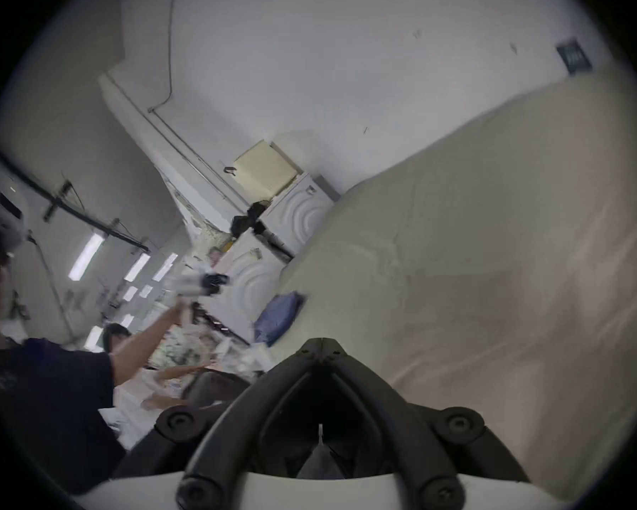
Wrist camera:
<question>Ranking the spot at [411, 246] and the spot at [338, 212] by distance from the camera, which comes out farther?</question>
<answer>The spot at [338, 212]</answer>
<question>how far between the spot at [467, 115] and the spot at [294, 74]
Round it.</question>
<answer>1.04 m</answer>
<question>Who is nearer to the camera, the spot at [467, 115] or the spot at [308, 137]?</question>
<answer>The spot at [467, 115]</answer>
